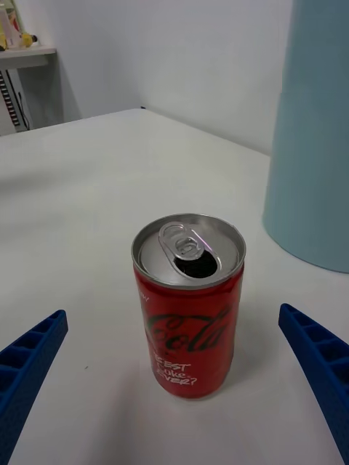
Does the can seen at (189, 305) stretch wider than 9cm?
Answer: no
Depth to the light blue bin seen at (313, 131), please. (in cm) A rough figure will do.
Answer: Its depth is about 21cm.
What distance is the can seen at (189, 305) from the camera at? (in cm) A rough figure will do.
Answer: 12cm or so.
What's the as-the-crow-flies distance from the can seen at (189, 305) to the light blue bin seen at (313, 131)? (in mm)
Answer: I'd say 169mm.
